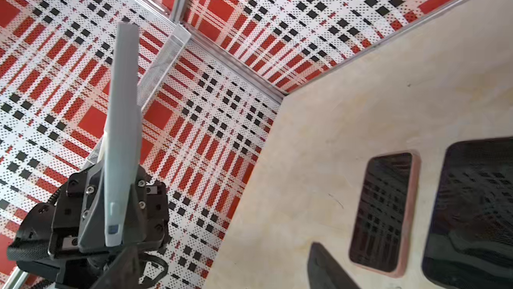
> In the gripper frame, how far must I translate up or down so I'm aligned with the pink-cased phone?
Move 0.185 metres down.
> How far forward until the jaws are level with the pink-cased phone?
0.116 metres more.
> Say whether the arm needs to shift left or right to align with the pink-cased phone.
Right, no doubt.
